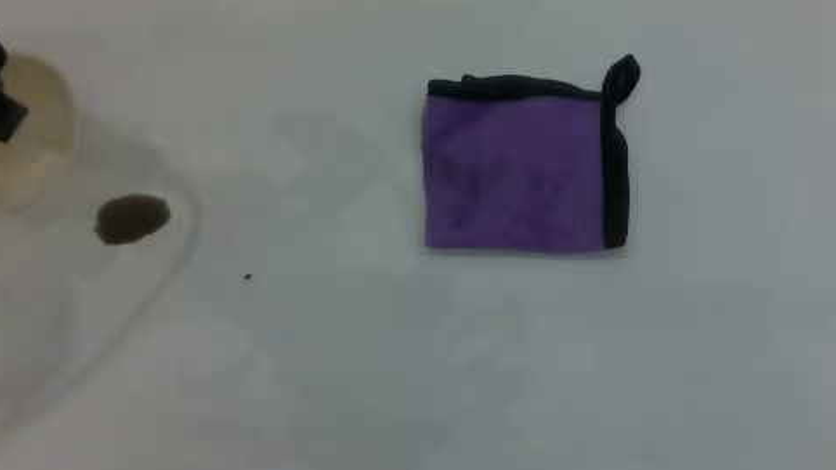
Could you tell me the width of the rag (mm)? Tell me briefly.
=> Around 118 mm across.
